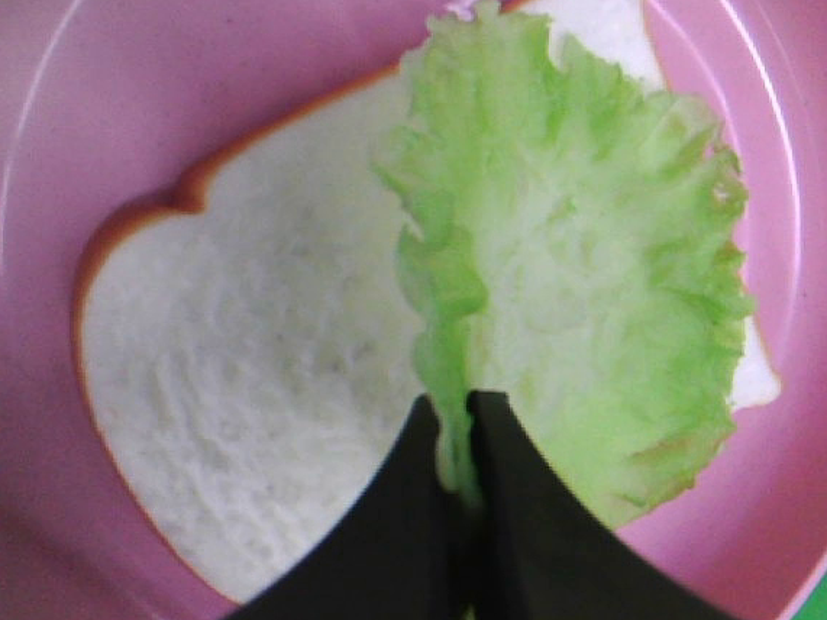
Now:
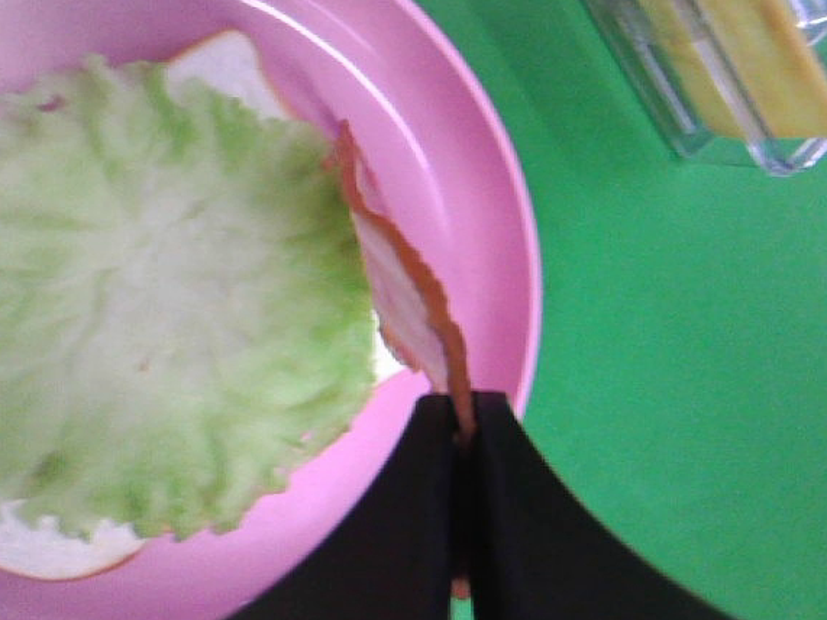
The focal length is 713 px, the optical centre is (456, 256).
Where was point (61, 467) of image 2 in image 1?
hidden
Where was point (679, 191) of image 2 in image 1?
out of view
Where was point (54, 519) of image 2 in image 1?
hidden
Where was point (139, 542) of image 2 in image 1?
hidden
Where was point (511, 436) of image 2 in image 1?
on the gripper
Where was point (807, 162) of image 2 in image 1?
out of view
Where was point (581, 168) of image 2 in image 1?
out of view
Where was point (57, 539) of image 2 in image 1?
hidden
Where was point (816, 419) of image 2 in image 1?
out of view
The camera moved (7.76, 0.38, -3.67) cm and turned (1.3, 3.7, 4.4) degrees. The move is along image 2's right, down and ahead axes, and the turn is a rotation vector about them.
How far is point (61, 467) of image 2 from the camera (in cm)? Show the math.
Same point in image 1: hidden, so can't triangulate
Depth by eye ~ 17.3 cm
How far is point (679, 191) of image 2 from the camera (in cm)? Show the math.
Same point in image 1: out of view, so can't triangulate
Depth by eye ~ 27.9 cm
